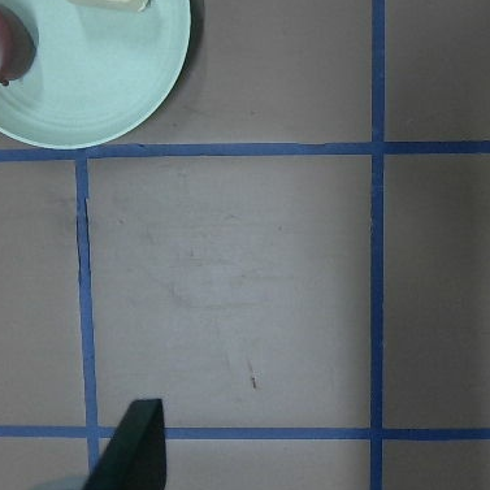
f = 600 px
### Right or left: which way to slide the gripper toward the plate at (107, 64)? Tell me briefly.
I'm going with left.

### How far must you still advance to be level with the plate? Tell me briefly.
33.4 cm.

### Which direction, up or down in its own view, must the hand go to point right at the plate? Tell me briefly.
Up, as the camera sees it.

